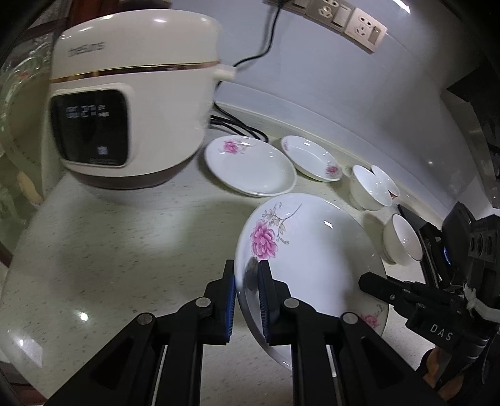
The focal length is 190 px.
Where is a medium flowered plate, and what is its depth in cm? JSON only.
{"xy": [250, 168], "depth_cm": 31.5}
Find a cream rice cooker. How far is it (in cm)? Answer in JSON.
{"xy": [125, 93], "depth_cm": 10.9}
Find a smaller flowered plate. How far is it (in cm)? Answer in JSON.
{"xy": [312, 157], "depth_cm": 42.1}
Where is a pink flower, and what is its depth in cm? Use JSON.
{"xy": [264, 240], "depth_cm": 14.0}
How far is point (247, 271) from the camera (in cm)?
11.6
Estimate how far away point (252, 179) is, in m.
0.299
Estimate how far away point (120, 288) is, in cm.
14.6
